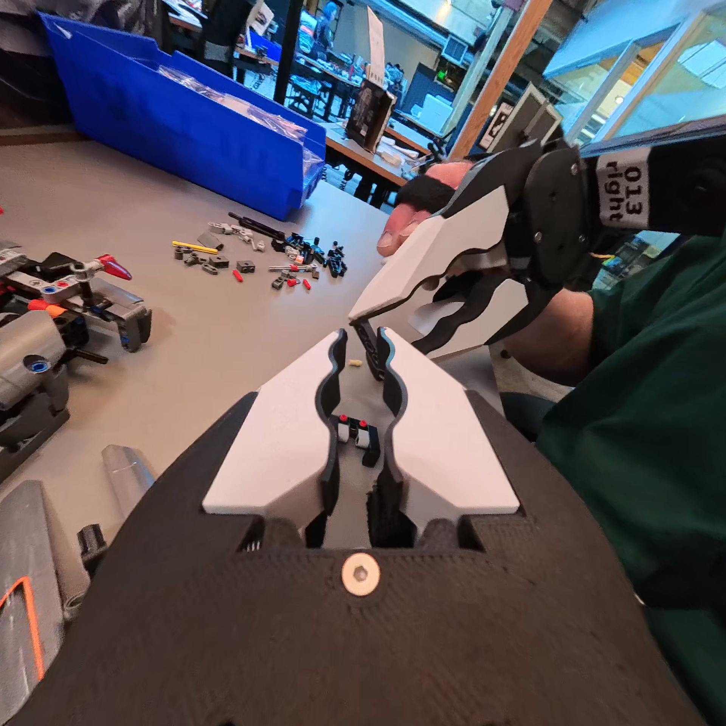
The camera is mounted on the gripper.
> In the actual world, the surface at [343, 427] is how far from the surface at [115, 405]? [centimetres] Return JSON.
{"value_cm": 13.9}
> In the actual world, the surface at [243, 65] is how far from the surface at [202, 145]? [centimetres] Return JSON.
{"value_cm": 333.6}
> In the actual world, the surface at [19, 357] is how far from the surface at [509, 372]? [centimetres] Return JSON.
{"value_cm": 217.7}
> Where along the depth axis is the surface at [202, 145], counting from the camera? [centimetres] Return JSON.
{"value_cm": 37.7}
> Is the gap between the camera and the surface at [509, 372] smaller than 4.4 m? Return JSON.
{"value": true}
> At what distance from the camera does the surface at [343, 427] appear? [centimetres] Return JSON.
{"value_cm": 21.9}
